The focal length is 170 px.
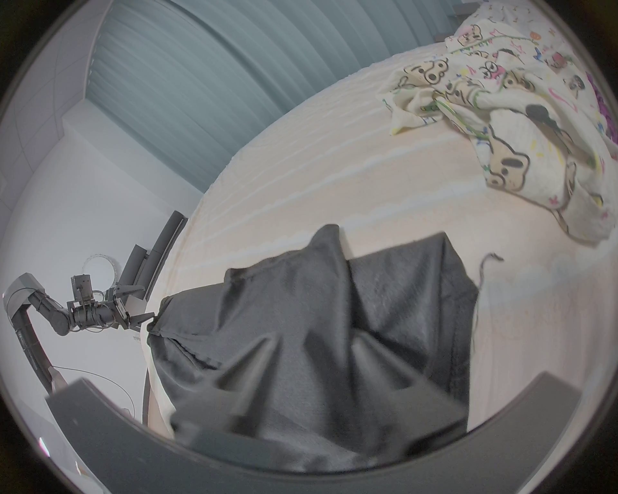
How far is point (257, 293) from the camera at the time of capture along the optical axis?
174mm

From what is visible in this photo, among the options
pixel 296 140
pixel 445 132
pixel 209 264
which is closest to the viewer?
pixel 445 132

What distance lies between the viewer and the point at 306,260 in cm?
15.6

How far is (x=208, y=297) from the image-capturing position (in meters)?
0.236

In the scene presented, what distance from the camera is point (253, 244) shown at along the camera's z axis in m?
0.225

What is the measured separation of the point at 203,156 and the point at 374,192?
85.33 inches

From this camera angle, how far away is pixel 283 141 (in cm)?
44.7

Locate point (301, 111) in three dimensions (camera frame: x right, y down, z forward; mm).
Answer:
(-32, -613, 616)

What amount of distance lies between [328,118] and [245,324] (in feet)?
1.436

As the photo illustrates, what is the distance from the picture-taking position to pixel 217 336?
17.4cm

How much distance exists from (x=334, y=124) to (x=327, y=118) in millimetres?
77

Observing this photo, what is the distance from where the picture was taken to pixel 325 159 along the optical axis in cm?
23.0

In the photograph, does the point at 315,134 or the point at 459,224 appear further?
the point at 315,134

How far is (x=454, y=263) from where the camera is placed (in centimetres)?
6.9

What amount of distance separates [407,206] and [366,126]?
180 mm

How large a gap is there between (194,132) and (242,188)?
168.6cm

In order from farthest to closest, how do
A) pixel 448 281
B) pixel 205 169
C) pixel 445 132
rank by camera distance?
pixel 205 169 → pixel 445 132 → pixel 448 281

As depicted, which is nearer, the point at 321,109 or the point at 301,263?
the point at 301,263

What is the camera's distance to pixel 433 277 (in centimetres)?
6.9

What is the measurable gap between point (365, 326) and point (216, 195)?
0.792 m

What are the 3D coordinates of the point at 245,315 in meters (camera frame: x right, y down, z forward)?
(-0.067, 0.072, 0.164)

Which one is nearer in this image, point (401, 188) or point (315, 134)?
point (401, 188)

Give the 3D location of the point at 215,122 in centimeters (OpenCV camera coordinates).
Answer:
(-89.1, -119.8, 122.6)
